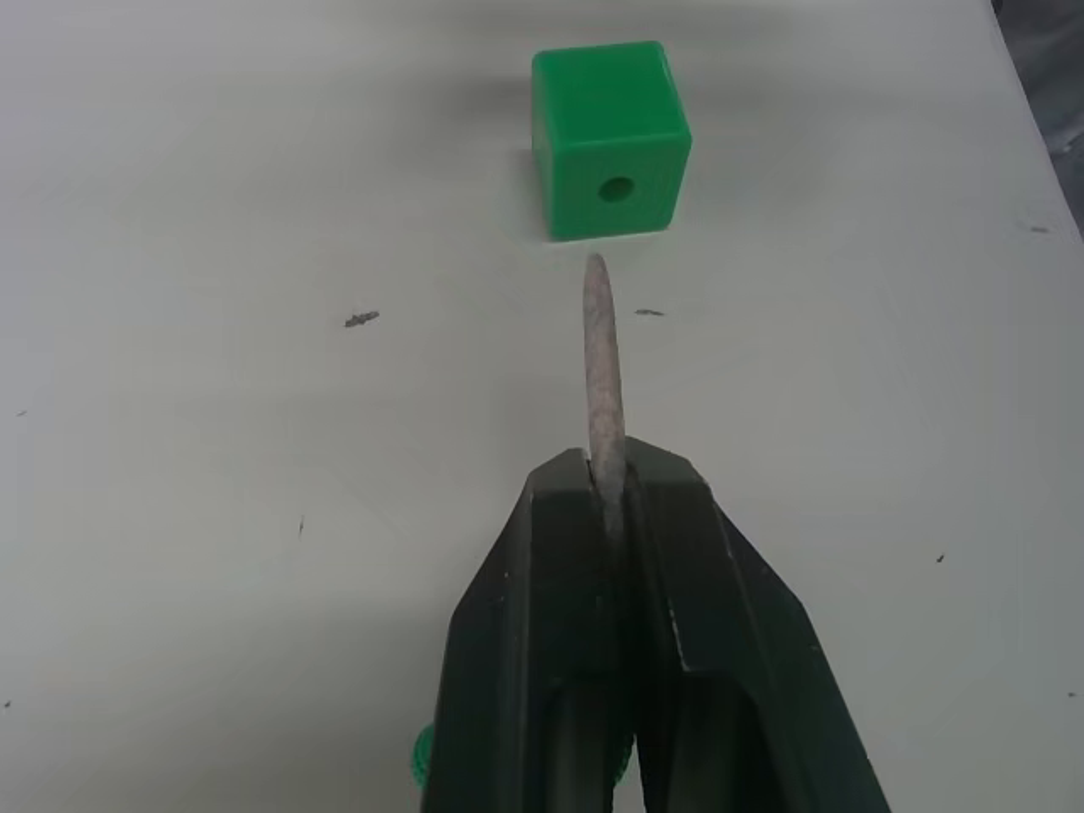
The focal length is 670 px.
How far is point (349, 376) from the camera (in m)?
0.138
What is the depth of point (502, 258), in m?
0.153
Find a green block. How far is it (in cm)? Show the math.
Pixel: (610, 139)
Opposite edges: (602, 46), (621, 235)
Apparent size = √((621 - 602)² + (235 - 46)²) = 190 px
Physical size ≈ 4.0 cm
Distance from the camera = focal length × physical size / apparent size = 670 × 4.0 / 190 = 14.1 cm
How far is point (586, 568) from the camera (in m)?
0.063
